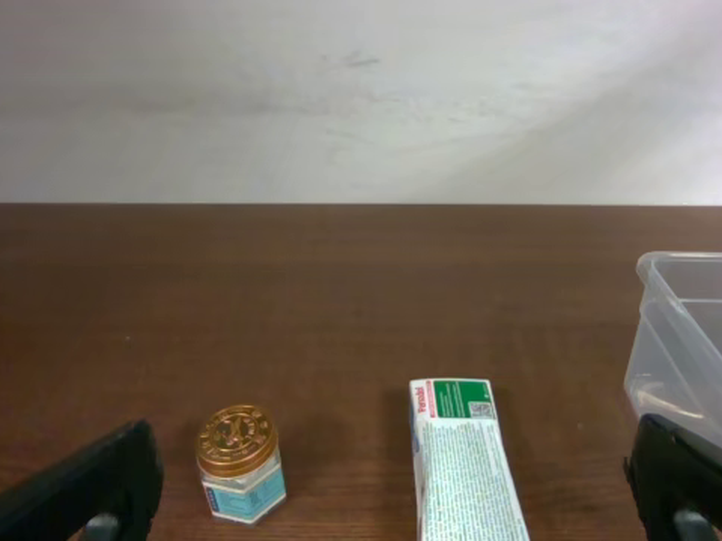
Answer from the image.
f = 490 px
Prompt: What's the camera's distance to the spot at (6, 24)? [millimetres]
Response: 568 millimetres.

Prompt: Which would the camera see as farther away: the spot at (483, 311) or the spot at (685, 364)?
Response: The spot at (483, 311).

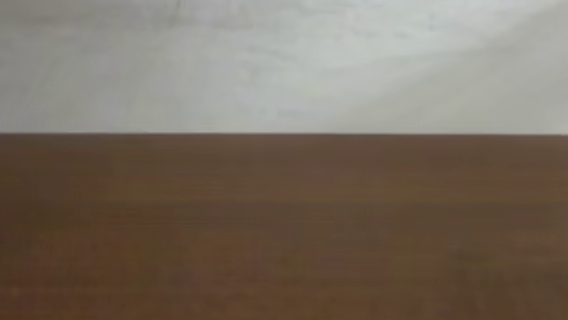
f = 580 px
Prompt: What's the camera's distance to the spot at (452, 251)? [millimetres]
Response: 423 millimetres.

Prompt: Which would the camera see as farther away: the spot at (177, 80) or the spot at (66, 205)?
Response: The spot at (177, 80).

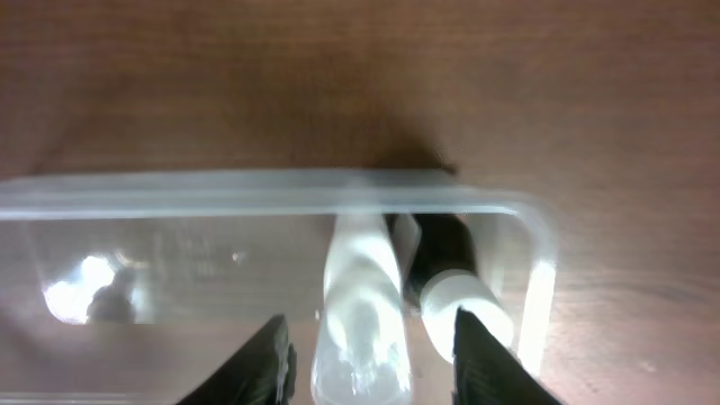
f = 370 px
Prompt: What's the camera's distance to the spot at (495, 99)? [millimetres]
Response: 223 millimetres.

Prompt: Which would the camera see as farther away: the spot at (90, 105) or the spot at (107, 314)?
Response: The spot at (107, 314).

